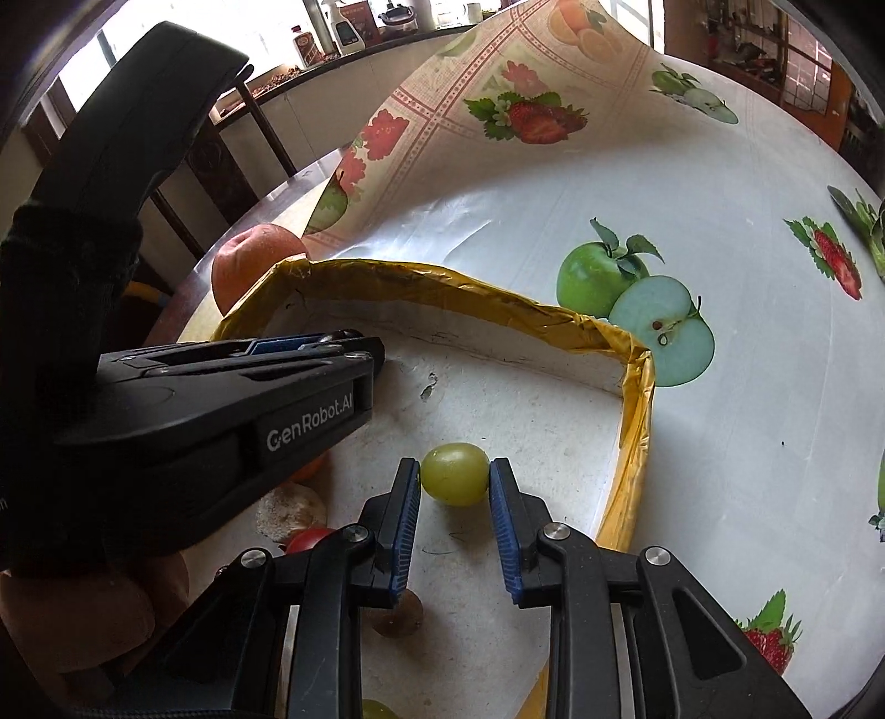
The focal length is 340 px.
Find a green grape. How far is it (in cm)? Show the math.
Position in the image: (453, 470)
Edges: (454, 443), (454, 505)
Apparent size = 505 − 443 = 62 px
True size ≈ 2.3 cm
Depth = focal length × true size / apparent size = 340 × 2.3 / 62 = 12.6 cm
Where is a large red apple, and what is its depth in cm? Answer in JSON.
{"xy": [247, 255], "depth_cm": 16.1}
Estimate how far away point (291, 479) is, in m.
0.136
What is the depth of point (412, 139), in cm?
20.6
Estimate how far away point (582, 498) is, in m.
0.120
